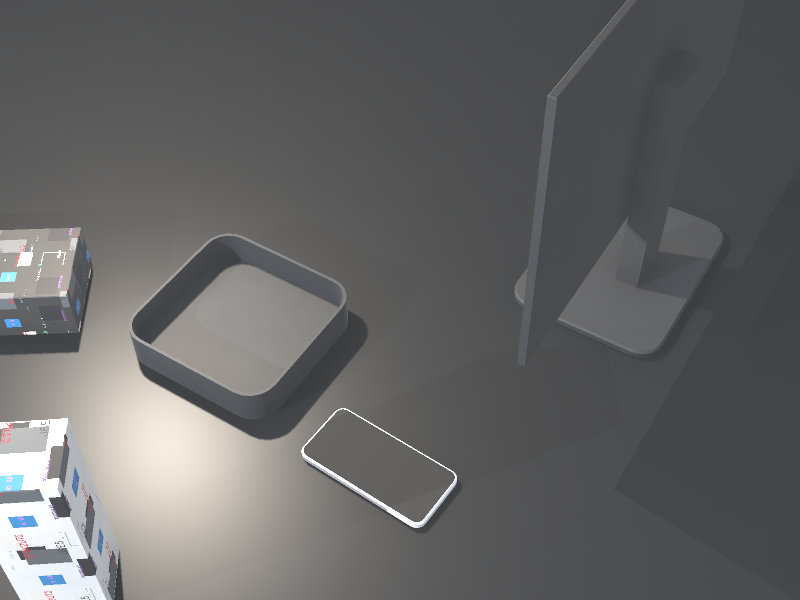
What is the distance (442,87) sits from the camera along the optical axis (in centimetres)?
147.6

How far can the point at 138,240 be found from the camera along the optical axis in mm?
1300

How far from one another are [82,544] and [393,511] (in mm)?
288

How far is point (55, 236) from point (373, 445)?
0.419m

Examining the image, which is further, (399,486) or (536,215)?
(399,486)

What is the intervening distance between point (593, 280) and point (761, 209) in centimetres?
24.1

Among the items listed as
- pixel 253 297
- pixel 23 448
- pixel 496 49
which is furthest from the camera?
pixel 496 49

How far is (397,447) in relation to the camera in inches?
43.40

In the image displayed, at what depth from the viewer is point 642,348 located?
1.178m

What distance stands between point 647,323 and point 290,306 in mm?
380

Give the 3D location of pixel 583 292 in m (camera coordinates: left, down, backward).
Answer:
(-0.198, -0.008, -1.229)

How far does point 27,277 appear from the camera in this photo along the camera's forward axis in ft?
3.881

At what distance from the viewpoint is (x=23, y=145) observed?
4.621 feet

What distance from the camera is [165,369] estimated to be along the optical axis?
116.0 centimetres

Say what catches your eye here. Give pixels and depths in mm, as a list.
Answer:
- phone (380, 467): 1088 mm
- monitor (622, 175): 1081 mm

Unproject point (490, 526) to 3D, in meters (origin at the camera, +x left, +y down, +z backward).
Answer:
(-0.084, 0.209, -1.054)

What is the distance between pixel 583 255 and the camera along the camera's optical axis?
107.3cm

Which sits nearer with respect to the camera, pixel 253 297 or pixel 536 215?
pixel 536 215
